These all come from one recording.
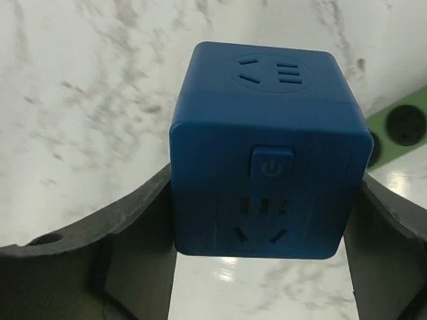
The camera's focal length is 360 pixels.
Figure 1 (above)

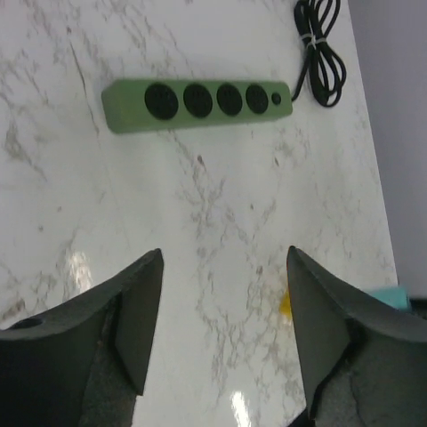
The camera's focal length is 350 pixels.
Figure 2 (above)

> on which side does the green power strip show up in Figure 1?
right
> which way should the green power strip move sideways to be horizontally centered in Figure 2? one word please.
right
